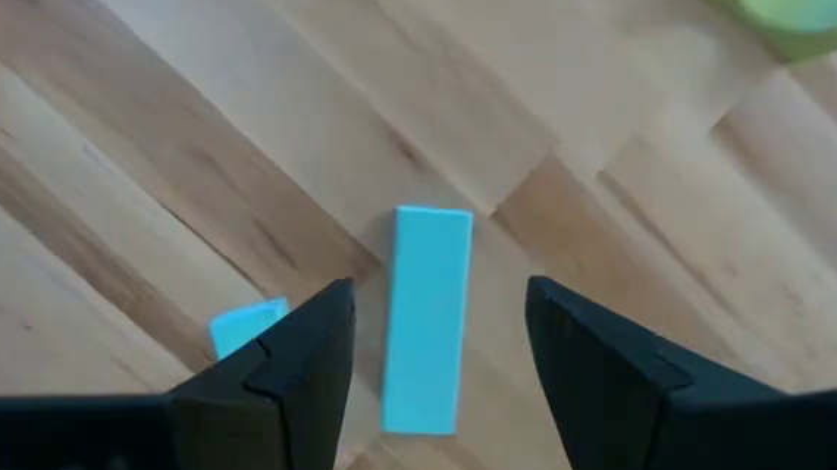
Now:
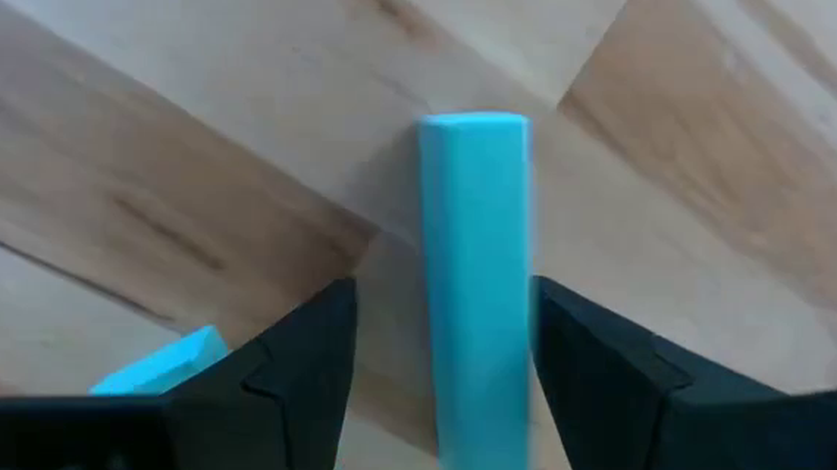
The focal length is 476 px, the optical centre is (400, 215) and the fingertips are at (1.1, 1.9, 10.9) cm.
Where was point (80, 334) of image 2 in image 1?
[218, 288]
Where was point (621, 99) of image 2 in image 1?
[527, 220]
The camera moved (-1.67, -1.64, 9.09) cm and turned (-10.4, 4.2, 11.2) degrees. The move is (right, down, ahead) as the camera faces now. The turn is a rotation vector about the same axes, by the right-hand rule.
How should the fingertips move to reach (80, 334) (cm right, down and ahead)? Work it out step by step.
Same point in image 1: (218, 288)
Lens distortion: small
Corrected for the turn = (218, 288) rotated by (10.4, -4.2, -11.2) degrees = (190, 240)
Disparity in x = 190 − 80 = 110 px
Pixels from centre = 190 − 400 = -210 px
Depth = (focal length × move right − pixels from centre × move ahead) ÷ disparity = (476 × (-1.67) − (-210) × 9.09) ÷ 110 = (-794.92 − (-1908.9)) ÷ 110 = 1113.98 ÷ 110 = 10.1 cm
Right of the camera = (x − centre x) × depth ÷ focal length = (80 − 400) × 10.1 ÷ 476 = -6.8 cm
Down from the camera = (y − centre y) × depth ÷ focal length = (334 − 215) × 10.1 ÷ 476 = 2.5 cm
From the fingertips = (right, down, depth) − fingertips = (-6.8, 2.5, 10.1) − (1.1, 1.9, 10.9) = (-7.9, 0.6, -0.8) cm
Between the fingers? no
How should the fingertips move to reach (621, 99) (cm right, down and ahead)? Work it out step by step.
Same point in image 1: (527, 220)
Lens distortion: small
Corrected for the turn = (527, 220) rotated by (10.4, -4.2, -11.2) degrees = (483, 112)
Disparity in x = 483 − 621 = -138 px
Pixels from centre = 483 − 400 = 83 px
Depth = (focal length × move right − pixels from centre × move ahead) ÷ disparity = (476 × (-1.67) − 83 × 9.09) ÷ (-138) = (-794.92 − 754.47) ÷ (-138) = -1549.39 ÷ (-138) = 11.2 cm
Right of the camera = (x − centre x) × depth ÷ focal length = (621 − 400) × 11.2 ÷ 476 = 5.2 cm
Down from the camera = (y − centre y) × depth ÷ focal length = (99 − 215) × 11.2 ÷ 476 = -2.7 cm
From the fingertips = (right, down, depth) − fingertips = (5.2, -2.7, 11.2) − (1.1, 1.9, 10.9) = (4.1, -4.6, 0.3) cm
Between the fingers? no
